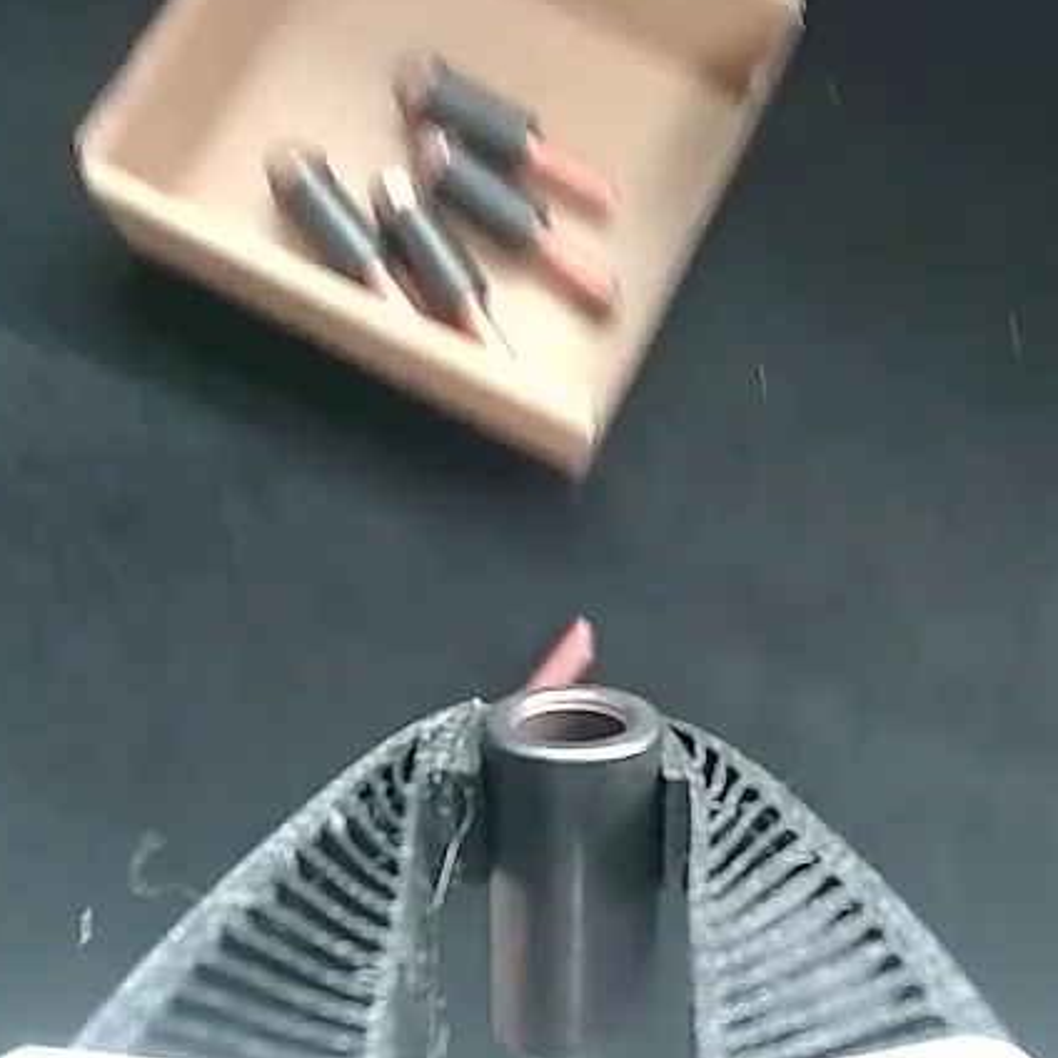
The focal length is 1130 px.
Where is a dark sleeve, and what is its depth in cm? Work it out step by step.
Pixel: (562, 887)
Edge pixels: (486, 875), (658, 878)
Apparent size = sqrt((658 - 486)**2 + (878 - 875)**2) = 172 px
Physical size ~ 1.9 cm
Distance = focal length * physical size / apparent size = 1130 * 1.9 / 172 = 12.5 cm
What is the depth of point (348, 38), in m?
0.361
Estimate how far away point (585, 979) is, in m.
0.124
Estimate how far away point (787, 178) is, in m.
0.381
